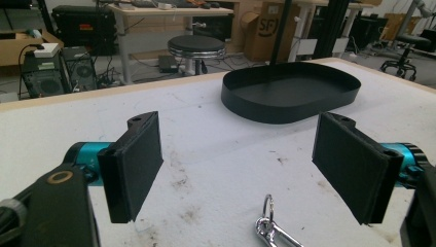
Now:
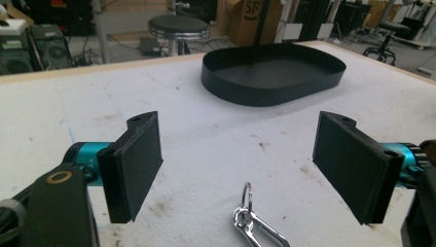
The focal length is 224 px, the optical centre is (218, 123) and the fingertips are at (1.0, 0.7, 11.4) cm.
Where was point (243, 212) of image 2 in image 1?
[265, 222]
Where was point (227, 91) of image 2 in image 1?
[246, 109]
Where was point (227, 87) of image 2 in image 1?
[245, 106]
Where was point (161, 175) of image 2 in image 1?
[189, 187]
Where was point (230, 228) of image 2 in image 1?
[253, 236]
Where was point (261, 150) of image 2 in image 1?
[280, 165]
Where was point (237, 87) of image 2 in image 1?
[255, 106]
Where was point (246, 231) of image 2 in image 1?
[268, 238]
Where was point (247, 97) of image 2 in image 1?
[264, 114]
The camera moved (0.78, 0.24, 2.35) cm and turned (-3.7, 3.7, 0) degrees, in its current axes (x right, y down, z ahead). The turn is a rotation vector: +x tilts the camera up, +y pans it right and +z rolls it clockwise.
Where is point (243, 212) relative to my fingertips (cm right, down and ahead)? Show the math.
In image 1: (265, 222)
Lens distortion: small
With the camera's turn undone = (265, 222) rotated by (3.7, -3.7, 0) degrees = (249, 204)
Parallax in y = 204 - 212 = -8 px, too small to triangulate
Depth by eye: about 17.9 cm
Right of the camera = (x - centre x) * depth / focal length = (243 - 218) * 17.9 / 224 = 2.0 cm
Down from the camera = (y - centre y) * depth / focal length = (212 - 123) * 17.9 / 224 = 7.1 cm
Offset = (right, down, depth) - fingertips = (2.0, 7.1, 17.9) - (1.0, 0.7, 11.4) = (1.0, 6.4, 6.5) cm
Between the fingers? no
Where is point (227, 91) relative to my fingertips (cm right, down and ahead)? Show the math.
In image 1: (246, 109)
Lens distortion: small
With the camera's turn undone = (246, 109) rotated by (3.7, -3.7, 0) degrees = (232, 95)
Parallax in x = 232 - 227 = 5 px, too small to triangulate
Depth by eye: about 30.7 cm
Right of the camera = (x - centre x) * depth / focal length = (227 - 218) * 30.7 / 224 = 1.2 cm
Down from the camera = (y - centre y) * depth / focal length = (91 - 123) * 30.7 / 224 = -4.4 cm
Offset = (right, down, depth) - fingertips = (1.2, -4.4, 30.7) - (1.0, 0.7, 11.4) = (0.2, -5.1, 19.3) cm
Between the fingers? no
